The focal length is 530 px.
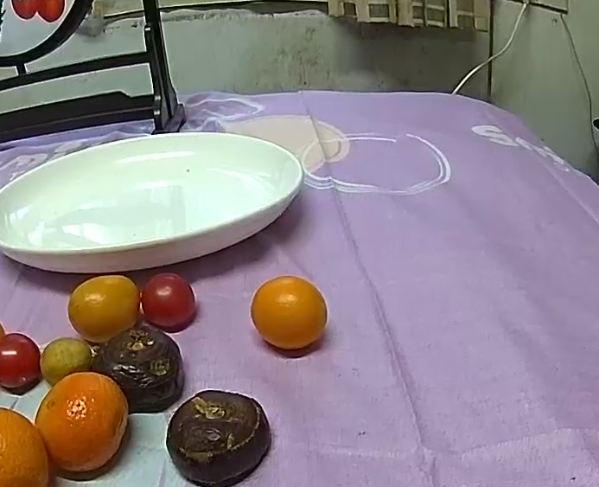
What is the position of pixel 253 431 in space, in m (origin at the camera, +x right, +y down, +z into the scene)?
(-0.017, 0.073, 0.199)

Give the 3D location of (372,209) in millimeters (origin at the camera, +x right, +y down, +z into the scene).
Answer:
(58, -28, 416)

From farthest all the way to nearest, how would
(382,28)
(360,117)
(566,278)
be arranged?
1. (382,28)
2. (360,117)
3. (566,278)

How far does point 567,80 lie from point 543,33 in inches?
5.15

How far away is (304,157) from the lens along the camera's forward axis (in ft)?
1.680

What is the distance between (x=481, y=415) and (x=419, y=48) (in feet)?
3.687

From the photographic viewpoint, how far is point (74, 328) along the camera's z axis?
0.878 feet

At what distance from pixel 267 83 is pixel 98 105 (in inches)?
26.85

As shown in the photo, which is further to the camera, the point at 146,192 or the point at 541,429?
the point at 146,192

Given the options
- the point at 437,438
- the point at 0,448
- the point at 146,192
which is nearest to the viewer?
the point at 0,448

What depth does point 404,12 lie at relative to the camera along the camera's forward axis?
976 mm

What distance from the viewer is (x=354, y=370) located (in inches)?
10.20

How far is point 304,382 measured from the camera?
25.1cm

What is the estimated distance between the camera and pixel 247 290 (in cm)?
32.4

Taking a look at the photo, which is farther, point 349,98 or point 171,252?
point 349,98

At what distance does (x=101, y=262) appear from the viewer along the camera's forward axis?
304 mm

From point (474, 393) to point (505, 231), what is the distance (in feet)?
0.611

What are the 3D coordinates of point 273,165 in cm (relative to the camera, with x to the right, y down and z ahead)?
(-2.0, -6.7, 45.7)

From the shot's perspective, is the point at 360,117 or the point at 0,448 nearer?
the point at 0,448

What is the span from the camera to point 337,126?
591 mm

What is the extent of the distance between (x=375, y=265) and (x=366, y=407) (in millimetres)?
128

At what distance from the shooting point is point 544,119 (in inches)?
49.28

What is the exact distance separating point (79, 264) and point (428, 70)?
43.46 inches
